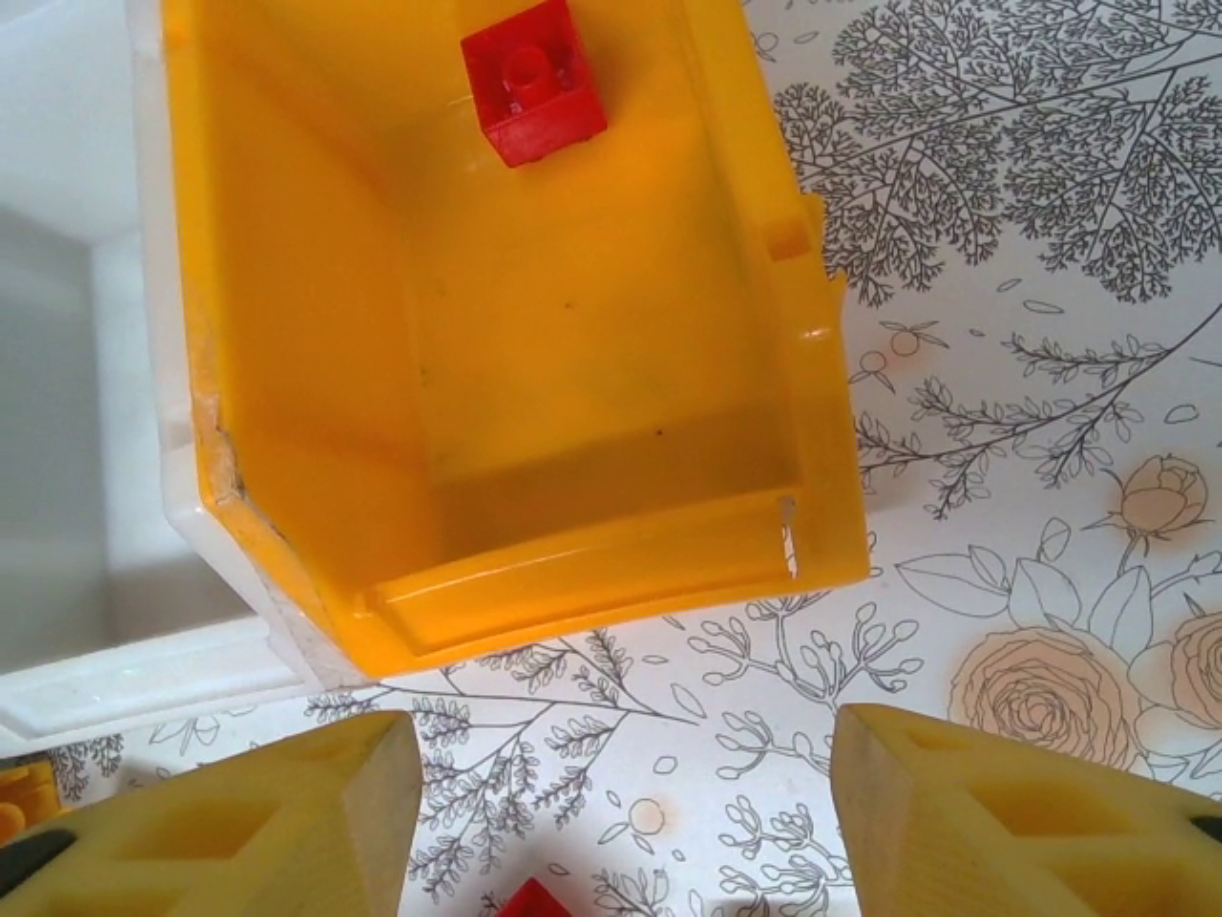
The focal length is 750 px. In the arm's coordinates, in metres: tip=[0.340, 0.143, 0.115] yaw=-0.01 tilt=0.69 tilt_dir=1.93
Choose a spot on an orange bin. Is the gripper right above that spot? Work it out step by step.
Orange bin: at (573, 554)
Where the gripper would land: (735, 672)
Offset right in the image: about -0.026 m
Offset up in the image: about 0.028 m
Image right, in the arm's axes = (cos(yaw), sin(yaw)) = (cos(-0.01), sin(-0.01)) = (1.000, -0.010)
Image up, in the arm's axes = (-sin(yaw), cos(yaw)) = (0.010, 1.000)
Move = offset right * image right + offset up * image up = -0.026 * (1.000, -0.010) + 0.028 * (0.010, 1.000) = (-0.026, 0.028) m
Target = tip + move = (0.340, 0.143) + (-0.026, 0.028) = (0.314, 0.171) m
Length of the move = sqrt((-0.026)^2 + 0.028^2) = 0.038 m
Lined up (within 0.02 m)? 0.038 >= 0.02, so no
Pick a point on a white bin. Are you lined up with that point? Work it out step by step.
White bin: at (77, 381)
Where the gripper would land: (735, 672)
Offset right in the image: about -0.210 m
Offset up in the image: about 0.093 m
Image right, in the arm's axes = (cos(yaw), sin(yaw)) = (cos(-0.01), sin(-0.01)) = (1.000, -0.010)
Image up, in the arm's axes = (-sin(yaw), cos(yaw)) = (0.010, 1.000)
Move = offset right * image right + offset up * image up = -0.210 * (1.000, -0.010) + 0.093 * (0.010, 1.000) = (-0.209, 0.095) m
Target = tip + move = (0.340, 0.143) + (-0.209, 0.095) = (0.131, 0.238) m
Length of the move = sqrt((-0.209)^2 + 0.095^2) = 0.230 m
Lined up (within 0.02 m)? 0.230 >= 0.02, so no
